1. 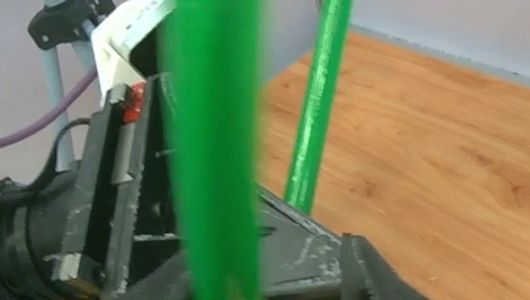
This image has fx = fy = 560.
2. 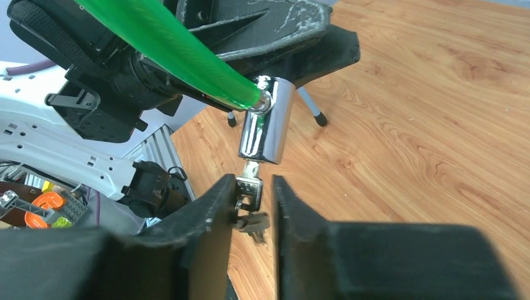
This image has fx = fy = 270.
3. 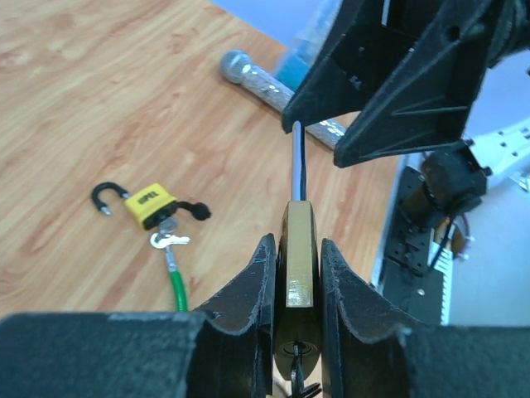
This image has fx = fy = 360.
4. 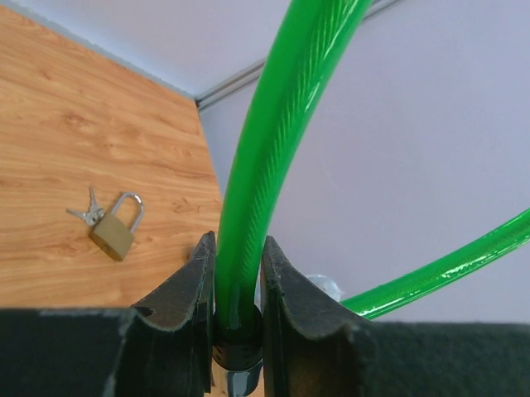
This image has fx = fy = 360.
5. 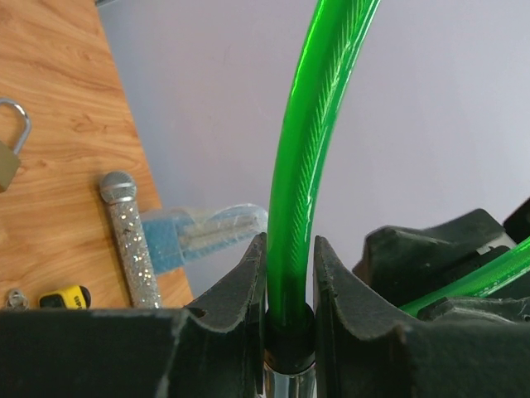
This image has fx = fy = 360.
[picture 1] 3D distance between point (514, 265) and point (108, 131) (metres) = 0.425
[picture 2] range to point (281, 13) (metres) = 0.117
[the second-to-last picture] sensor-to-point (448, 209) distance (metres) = 0.686
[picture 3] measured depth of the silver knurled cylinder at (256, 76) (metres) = 0.570
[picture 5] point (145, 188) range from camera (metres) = 0.685
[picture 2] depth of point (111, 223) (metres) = 0.650
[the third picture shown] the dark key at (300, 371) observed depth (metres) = 0.111
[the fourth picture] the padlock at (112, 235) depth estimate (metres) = 0.472
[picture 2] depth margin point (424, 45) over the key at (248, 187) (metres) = 0.403
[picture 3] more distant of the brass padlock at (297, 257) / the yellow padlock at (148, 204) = yellow padlock
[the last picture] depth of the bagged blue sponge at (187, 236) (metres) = 0.590
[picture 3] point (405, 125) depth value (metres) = 0.188
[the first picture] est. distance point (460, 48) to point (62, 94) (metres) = 0.532
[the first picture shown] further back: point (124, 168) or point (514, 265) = point (514, 265)
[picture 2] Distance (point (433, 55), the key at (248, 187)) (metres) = 0.540
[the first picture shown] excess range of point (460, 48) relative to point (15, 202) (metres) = 0.533
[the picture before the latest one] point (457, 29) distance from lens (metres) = 0.700
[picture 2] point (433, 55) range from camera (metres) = 0.505
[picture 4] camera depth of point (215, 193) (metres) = 0.797
